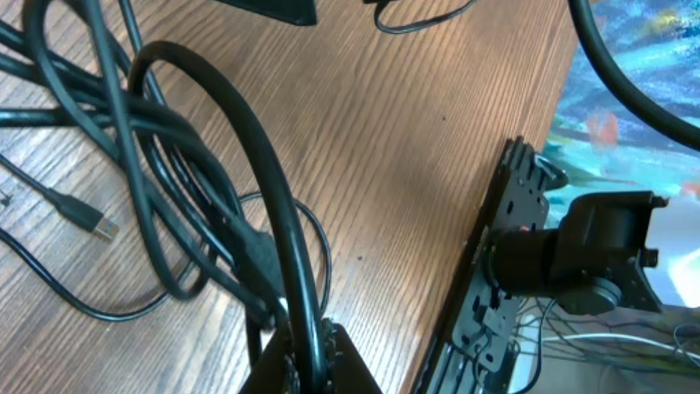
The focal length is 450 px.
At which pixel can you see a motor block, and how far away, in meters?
(591, 253), 0.341 meters

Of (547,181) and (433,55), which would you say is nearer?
(433,55)

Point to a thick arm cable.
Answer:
(636, 100)

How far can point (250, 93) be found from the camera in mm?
356

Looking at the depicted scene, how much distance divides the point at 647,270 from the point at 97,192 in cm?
37.3

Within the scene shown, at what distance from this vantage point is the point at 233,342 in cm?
32.2

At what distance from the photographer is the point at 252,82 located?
359mm

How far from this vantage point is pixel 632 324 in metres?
1.276

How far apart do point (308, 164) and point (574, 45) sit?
470 mm

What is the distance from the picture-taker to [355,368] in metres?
0.071

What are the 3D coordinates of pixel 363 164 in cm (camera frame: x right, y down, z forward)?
(1.2, -3.0, 40.8)

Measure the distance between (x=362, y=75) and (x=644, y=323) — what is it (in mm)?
1243

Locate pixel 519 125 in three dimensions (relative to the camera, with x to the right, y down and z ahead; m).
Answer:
(0.201, -0.086, 0.543)

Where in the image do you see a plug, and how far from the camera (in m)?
(97, 222), 0.281 m

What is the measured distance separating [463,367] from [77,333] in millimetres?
320

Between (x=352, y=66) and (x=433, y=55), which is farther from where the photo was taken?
(x=433, y=55)

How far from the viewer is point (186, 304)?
30.8 centimetres

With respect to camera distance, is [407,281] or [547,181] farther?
[547,181]

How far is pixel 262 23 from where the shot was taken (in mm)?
371

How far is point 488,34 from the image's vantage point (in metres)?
0.534
